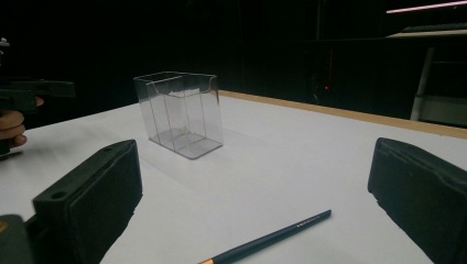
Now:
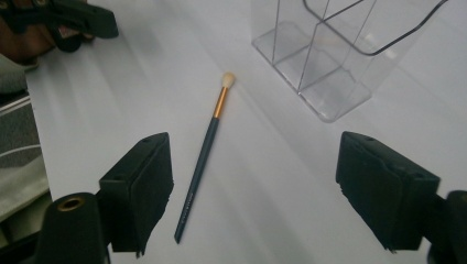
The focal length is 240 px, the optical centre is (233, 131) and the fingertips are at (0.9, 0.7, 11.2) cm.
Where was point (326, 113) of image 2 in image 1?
[191, 156]
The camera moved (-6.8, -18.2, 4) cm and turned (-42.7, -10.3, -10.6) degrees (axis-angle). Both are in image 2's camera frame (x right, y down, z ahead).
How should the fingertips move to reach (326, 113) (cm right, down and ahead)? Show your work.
Match in image 1: (191, 156)
Lens distortion: small
With the camera's turn undone = (191, 156) rotated by (42.7, 10.3, 10.6) degrees = (247, -53)
Disparity in y = -53 − 113 = -166 px
Pixels from centre = -53 − 131 = -184 px
Depth = (focal length × move down − pixels from centre × move ahead) ÷ disparity = (240 × (-18.2) − (-184) × 4) ÷ (-166) = (-4368 − (-736)) ÷ (-166) = -3632 ÷ (-166) = 21.9 cm
Right of the camera = (x − centre x) × depth ÷ focal length = (326 − 233) × 21.9 ÷ 240 = 8.5 cm
Down from the camera = (y − centre y) × depth ÷ focal length = (113 − 131) × 21.9 ÷ 240 = -1.6 cm
Offset = (right, down, depth) − fingertips = (8.5, -1.6, 21.9) − (0.9, 0.7, 11.2) = (7.6, -2.3, 10.7) cm
Between the fingers? no
